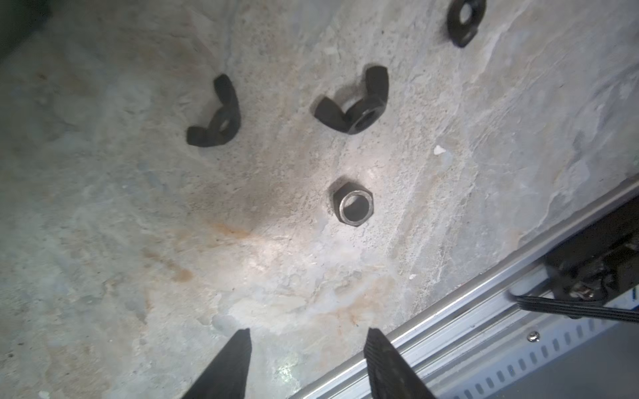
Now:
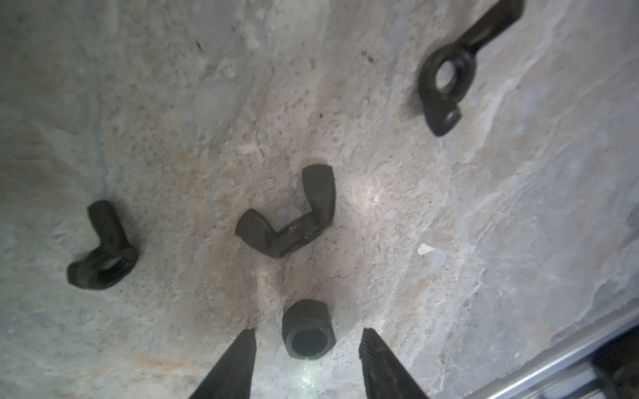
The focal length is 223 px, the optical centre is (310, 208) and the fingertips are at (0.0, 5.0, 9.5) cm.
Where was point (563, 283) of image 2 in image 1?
[529, 192]
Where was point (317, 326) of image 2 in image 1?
[363, 195]
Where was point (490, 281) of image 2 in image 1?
[480, 183]
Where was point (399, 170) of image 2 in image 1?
[428, 82]
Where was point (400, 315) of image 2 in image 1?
[416, 206]
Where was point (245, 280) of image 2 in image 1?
[310, 161]
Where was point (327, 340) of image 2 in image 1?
[369, 207]
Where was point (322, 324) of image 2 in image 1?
[367, 194]
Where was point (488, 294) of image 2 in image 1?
[478, 195]
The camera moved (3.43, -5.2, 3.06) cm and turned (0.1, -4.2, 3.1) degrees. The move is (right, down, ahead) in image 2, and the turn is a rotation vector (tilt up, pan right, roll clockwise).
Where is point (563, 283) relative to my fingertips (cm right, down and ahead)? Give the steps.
Match in image 1: (529, 192)
Lens distortion: small
With the camera's turn undone = (529, 192) rotated by (-0.1, 4.2, -3.1) degrees = (562, 178)
Parallax in y = 178 - 283 = -105 px
Pixels from centre = 178 - 208 = -30 px
Depth = (focal length * move down - pixels from centre * move ahead) / parallax = (223 * (-5.2) - (-30) * 3.06) / (-105) = (-1159.6 - (-91.8)) / (-105) = -1067.8 / (-105) = 10.2 cm
Right of the camera: about 11.6 cm
Down from the camera: about 3.2 cm
From the fingertips = (right, down, depth) - fingertips = (11.6, 3.2, 10.2) - (0.0, 5.0, 9.5) = (11.6, -1.8, 0.7) cm
Is that point where the fingertips would close? no
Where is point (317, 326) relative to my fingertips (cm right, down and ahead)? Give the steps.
Match in image 1: (363, 195)
Lens distortion: small
With the camera's turn undone = (363, 195) rotated by (-0.1, 4.2, -3.1) degrees = (380, 192)
Parallax in y = 192 - 326 = -134 px
Pixels from centre = 192 - 208 = -16 px
Depth = (focal length * move down - pixels from centre * move ahead) / parallax = (223 * (-5.2) - (-16) * 3.06) / (-134) = (-1159.6 - (-48.96)) / (-134) = -1110.64 / (-134) = 8.3 cm
Right of the camera: about 0.3 cm
Down from the camera: about 4.1 cm
From the fingertips = (right, down, depth) - fingertips = (0.3, 4.1, 8.3) - (0.0, 5.0, 9.5) = (0.3, -0.9, -1.2) cm
Is that point where the fingertips would close? maybe
